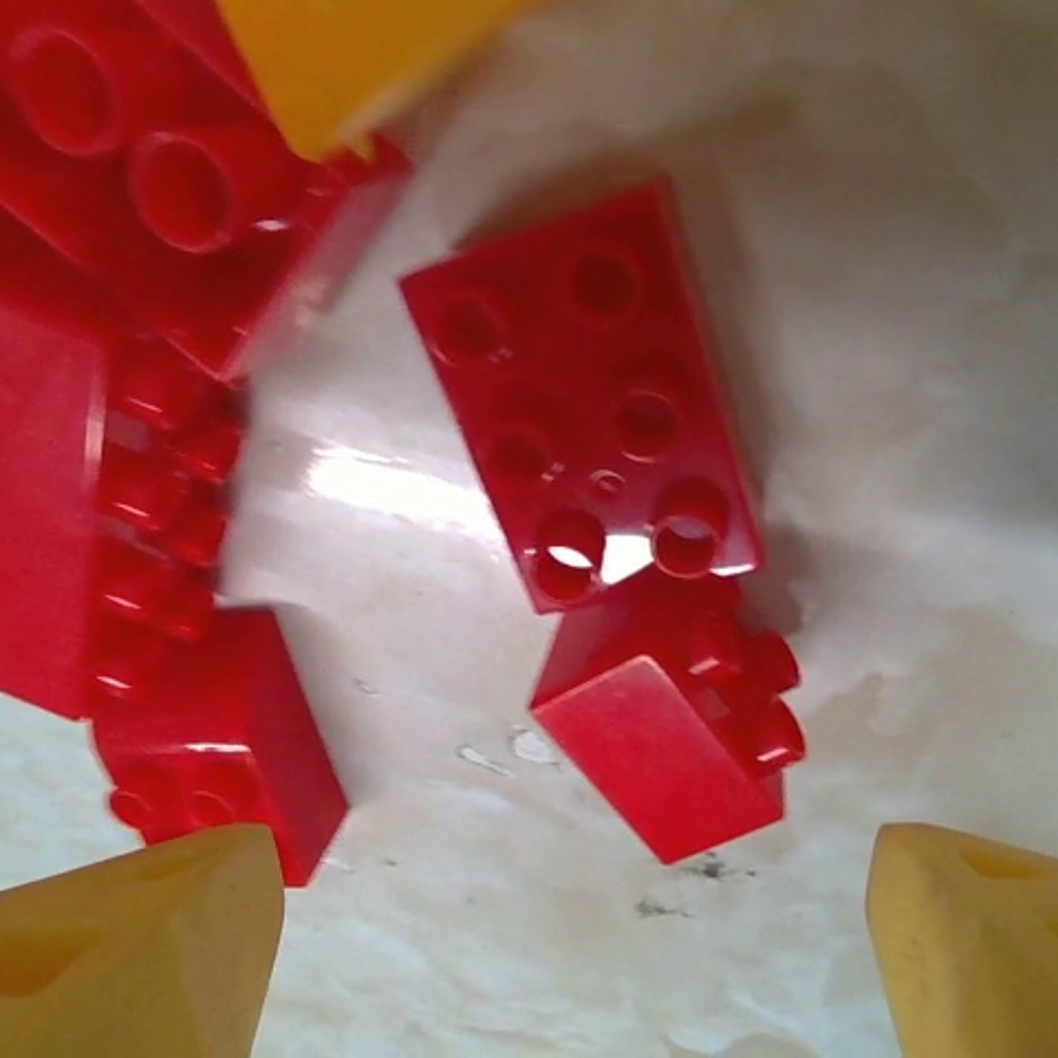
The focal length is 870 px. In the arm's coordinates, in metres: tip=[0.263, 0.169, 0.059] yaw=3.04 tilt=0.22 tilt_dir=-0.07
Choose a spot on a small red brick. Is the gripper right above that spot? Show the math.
Small red brick: pixel (668, 739)
Where the gripper would land: (607, 747)
Gap right in the image ~ 0.008 m
Gap up in the image ~ 0.003 m
Image right, in the arm's axes = (cos(yaw), sin(yaw)) = (cos(3.04), sin(3.04)) = (-0.995, 0.101)
Image up, in the arm's axes = (-sin(yaw), cos(yaw)) = (-0.101, -0.995)
Move = gap right * image right + gap up * image up = 0.008 * (-0.995, 0.101) + 0.003 * (-0.101, -0.995) = (-0.008, -0.002) m
Goal = tip + move = (0.263, 0.169) + (-0.008, -0.002) = (0.255, 0.167) m
Distance to move = sqrt((-0.008)**2 + (-0.002)**2) = 0.008 m
Lined up (within 0.02 m)? 0.008 < 0.02, so yes
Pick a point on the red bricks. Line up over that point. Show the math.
Red bricks: pixel (128, 331)
Where the gripper would land: (607, 747)
Gap right in the image ~ -0.059 m
Gap up in the image ~ 0.050 m
Image right, in the arm's axes = (cos(yaw), sin(yaw)) = (cos(3.04), sin(3.04)) = (-0.995, 0.101)
Image up, in the arm's axes = (-sin(yaw), cos(yaw)) = (-0.101, -0.995)
Move = gap right * image right + gap up * image up = -0.059 * (-0.995, 0.101) + 0.050 * (-0.101, -0.995) = (0.054, -0.056) m
Goal = tip + move = (0.263, 0.169) + (0.054, -0.056) = (0.317, 0.113) m
Distance to move = sqrt(0.054**2 + (-0.056)**2) = 0.078 m
Lined up already (within 0.02 m)? 0.078 >= 0.02, so no
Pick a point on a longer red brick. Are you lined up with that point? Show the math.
Longer red brick: pixel (591, 419)
Where the gripper would land: (607, 747)
Gap right in the image ~ -0.004 m
Gap up in the image ~ 0.041 m
Image right, in the arm's axes = (cos(yaw), sin(yaw)) = (cos(3.04), sin(3.04)) = (-0.995, 0.101)
Image up, in the arm's axes = (-sin(yaw), cos(yaw)) = (-0.101, -0.995)
Move = gap right * image right + gap up * image up = -0.004 * (-0.995, 0.101) + 0.041 * (-0.101, -0.995) = (0.000, -0.041) m
Goal = tip + move = (0.263, 0.169) + (0.000, -0.041) = (0.263, 0.128) m
Distance to move = sqrt(0.000**2 + (-0.041)**2) = 0.041 m
Lined up (within 0.02 m)? 0.041 >= 0.02, so no
